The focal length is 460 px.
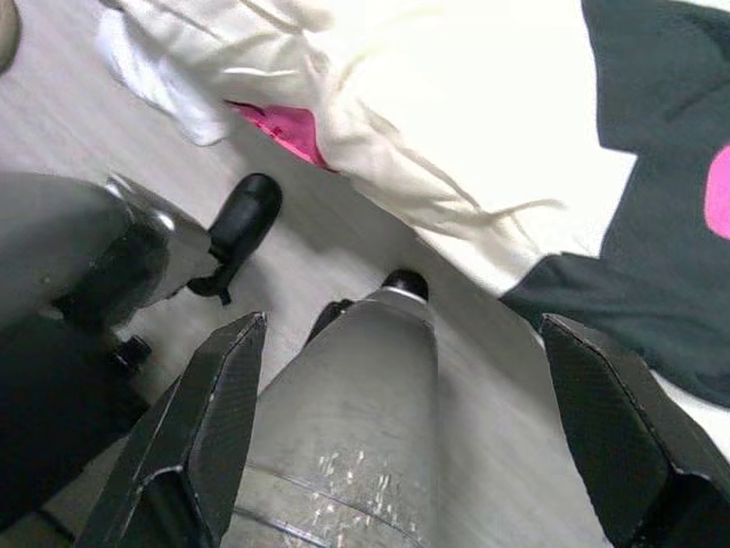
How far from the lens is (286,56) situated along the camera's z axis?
221 mm

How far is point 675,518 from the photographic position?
70 millimetres

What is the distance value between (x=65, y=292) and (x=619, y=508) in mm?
301

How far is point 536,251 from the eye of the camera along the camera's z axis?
0.625 ft

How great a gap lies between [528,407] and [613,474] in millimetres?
629

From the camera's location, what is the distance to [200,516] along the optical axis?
7.2cm

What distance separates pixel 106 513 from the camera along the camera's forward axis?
64 millimetres

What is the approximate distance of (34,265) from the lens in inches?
9.40

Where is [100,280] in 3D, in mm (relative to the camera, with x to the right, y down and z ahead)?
(-167, 7, 296)

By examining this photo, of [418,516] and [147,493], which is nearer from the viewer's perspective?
[147,493]

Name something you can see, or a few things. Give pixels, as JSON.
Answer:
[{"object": "hanging blanket", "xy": [456, 126]}]

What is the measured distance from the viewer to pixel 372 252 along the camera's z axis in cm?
64.5

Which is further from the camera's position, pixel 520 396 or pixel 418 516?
pixel 520 396

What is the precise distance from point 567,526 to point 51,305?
29.27 inches

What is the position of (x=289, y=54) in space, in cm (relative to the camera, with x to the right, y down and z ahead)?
(-3.5, -10.2, 22.0)

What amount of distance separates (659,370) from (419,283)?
16.87 inches

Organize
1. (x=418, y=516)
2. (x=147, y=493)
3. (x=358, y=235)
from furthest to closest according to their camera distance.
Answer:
(x=358, y=235), (x=418, y=516), (x=147, y=493)

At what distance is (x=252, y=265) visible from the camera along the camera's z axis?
26.40 inches
